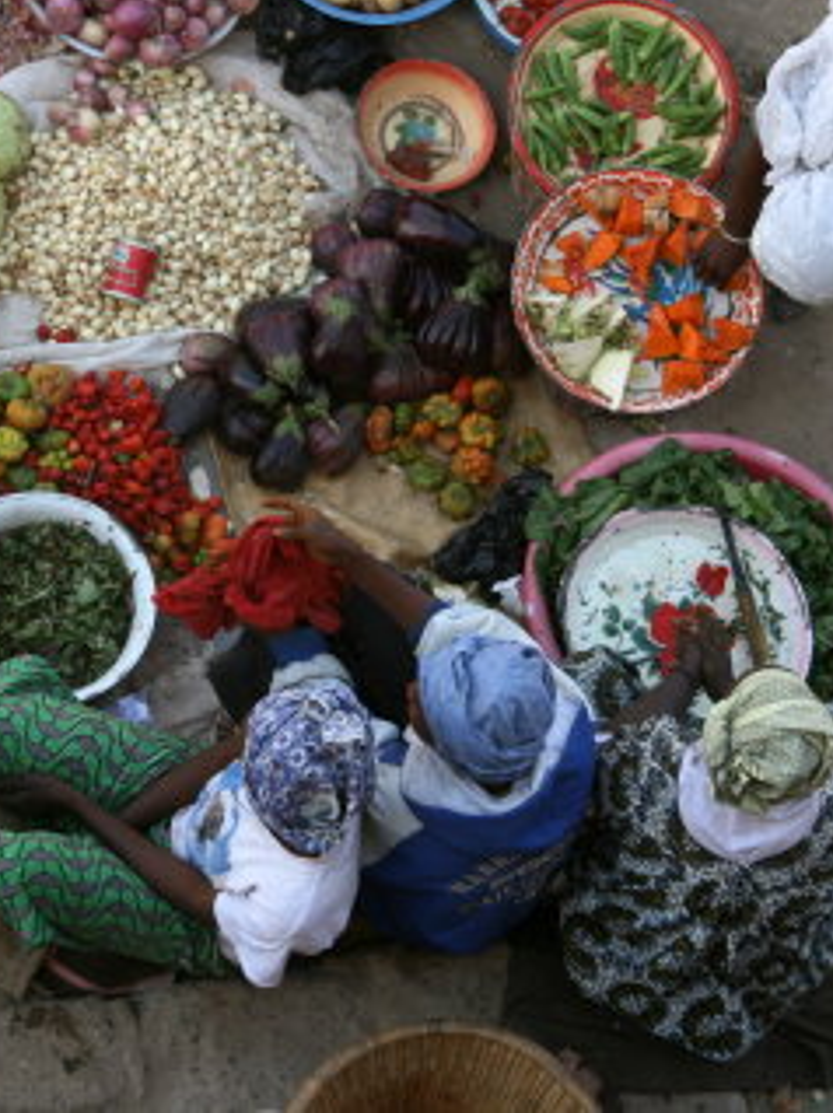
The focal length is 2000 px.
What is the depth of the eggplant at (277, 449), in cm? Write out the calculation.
Edge pixels: (286, 415), (286, 492)
True span: about 19.2 cm
Span in the image = 492 - 415 = 77 px
Distance = focal length * true span / span in the image = 2000 * 19.2 / 77 = 498.7 cm
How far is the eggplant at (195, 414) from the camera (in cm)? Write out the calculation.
Edge pixels: (192, 374), (192, 441)
True span: about 16.9 cm
Span in the image = 441 - 374 = 67 px
Distance = focal length * true span / span in the image = 2000 * 16.9 / 67 = 504.5 cm
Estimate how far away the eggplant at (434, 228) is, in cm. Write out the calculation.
Edge pixels: (396, 216), (482, 247)
True span: about 23.8 cm
Span in the image = sqrt((482 - 396)^2 + (247 - 216)^2) = 91 px
Distance = focal length * true span / span in the image = 2000 * 23.8 / 91 = 523.1 cm
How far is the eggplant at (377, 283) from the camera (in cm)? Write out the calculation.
Edge pixels: (382, 238), (382, 320)
True span: about 21.1 cm
Span in the image = 320 - 238 = 82 px
Distance = focal length * true span / span in the image = 2000 * 21.1 / 82 = 514.6 cm
